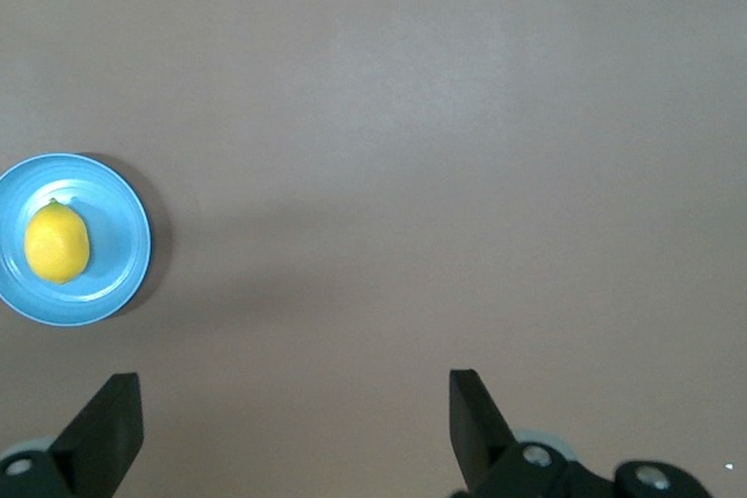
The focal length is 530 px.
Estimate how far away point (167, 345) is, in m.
0.626
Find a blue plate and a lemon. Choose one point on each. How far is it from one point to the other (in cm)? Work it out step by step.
Blue plate: pixel (79, 181), depth: about 60.0 cm
Lemon: pixel (54, 238), depth: about 55.2 cm
Gap across the image: about 6.1 cm
Depth gap = 60.0 - 55.2 = 4.8 cm
Distance = sqrt(gap across the image^2 + depth gap^2) = sqrt(6.1^2 + 4.8^2) = 7.8 cm
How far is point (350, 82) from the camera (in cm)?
59.7
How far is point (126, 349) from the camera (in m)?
0.627
